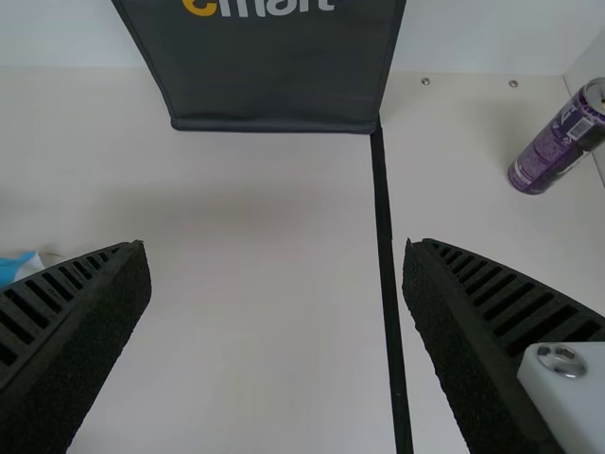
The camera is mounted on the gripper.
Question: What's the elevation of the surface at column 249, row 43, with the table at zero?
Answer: ~14.1 centimetres

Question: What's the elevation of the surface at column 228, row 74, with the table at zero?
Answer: ~9.7 centimetres

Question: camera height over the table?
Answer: ~43.4 centimetres

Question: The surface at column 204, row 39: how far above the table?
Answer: ~14.8 centimetres

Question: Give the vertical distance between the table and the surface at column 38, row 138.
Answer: ~0.0 centimetres

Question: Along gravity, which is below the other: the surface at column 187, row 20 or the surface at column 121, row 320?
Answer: The surface at column 187, row 20

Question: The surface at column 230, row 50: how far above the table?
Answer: ~13.2 centimetres

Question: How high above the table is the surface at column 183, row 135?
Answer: ~0.0 centimetres

